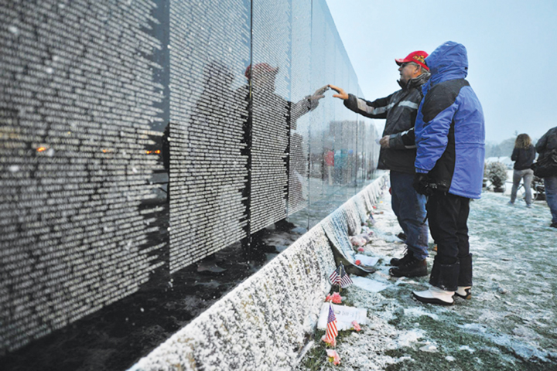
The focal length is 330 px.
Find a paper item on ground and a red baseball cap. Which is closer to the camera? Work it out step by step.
Paper item on ground: pixel (342, 316), depth ≈ 201.9 cm
Red baseball cap: pixel (415, 59), depth ≈ 275.4 cm
Depths: 201.9 < 275.4
Answer: paper item on ground
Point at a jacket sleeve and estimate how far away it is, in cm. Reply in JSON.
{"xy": [434, 127], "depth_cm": 214.9}
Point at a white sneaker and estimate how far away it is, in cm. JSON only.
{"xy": [435, 296], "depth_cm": 225.9}
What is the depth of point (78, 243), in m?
0.95
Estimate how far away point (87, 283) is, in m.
0.97
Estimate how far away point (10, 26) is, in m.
0.83
